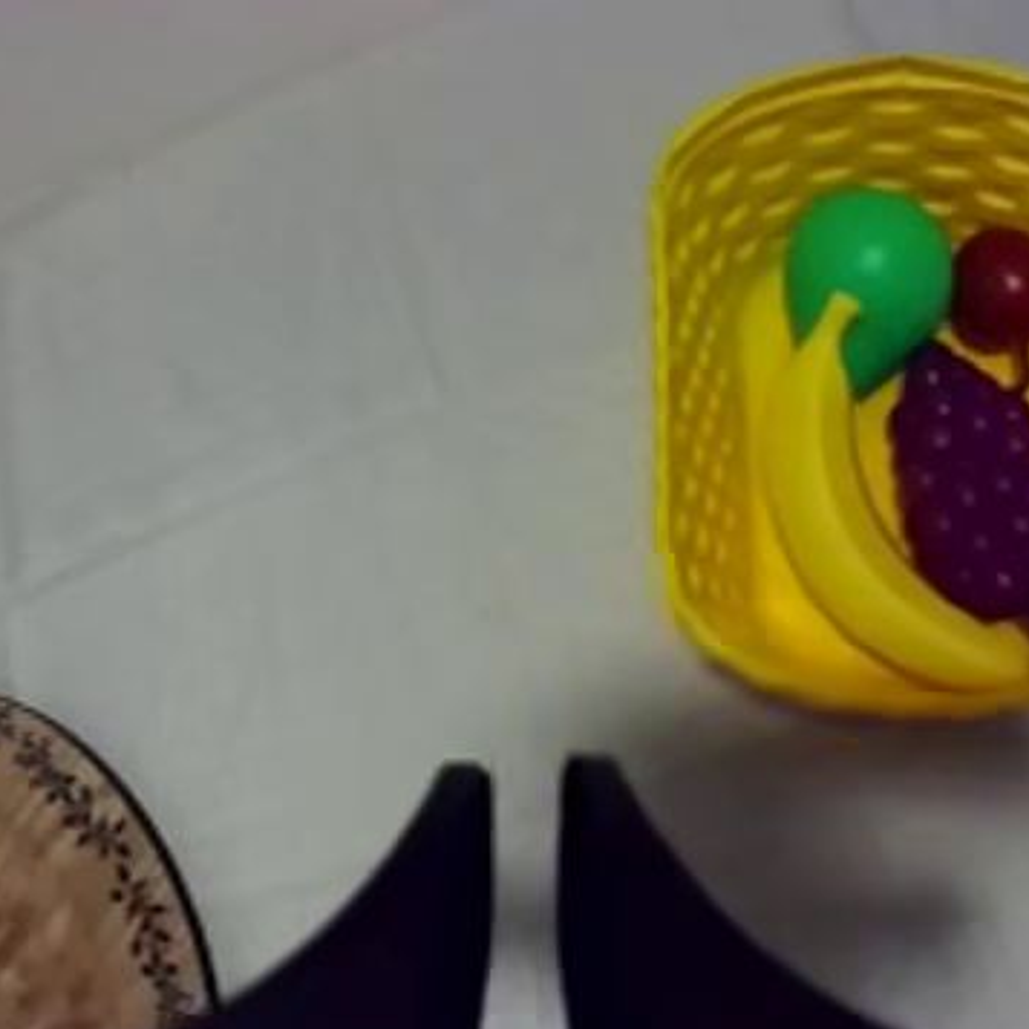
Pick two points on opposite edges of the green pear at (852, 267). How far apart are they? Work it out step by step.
Actual size ≈ 6.4 cm
Edges: (801, 216), (923, 338)
Size in pixels = √((923 − 801)² + (338 − 216)²) = 173 px
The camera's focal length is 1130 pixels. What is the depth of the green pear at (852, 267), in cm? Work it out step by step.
Distance from the camera = focal length × actual size ÷ size in pixels = 1130 × 6.4 ÷ 173 = 41.8 cm
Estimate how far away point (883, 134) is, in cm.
38.5
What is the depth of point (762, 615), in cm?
40.2
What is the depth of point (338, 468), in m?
0.46
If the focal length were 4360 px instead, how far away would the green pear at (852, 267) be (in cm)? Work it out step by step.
Distance from the camera = focal length × actual size ÷ size in pixels = 4360 × 6.4 ÷ 173 = 161.3 cm
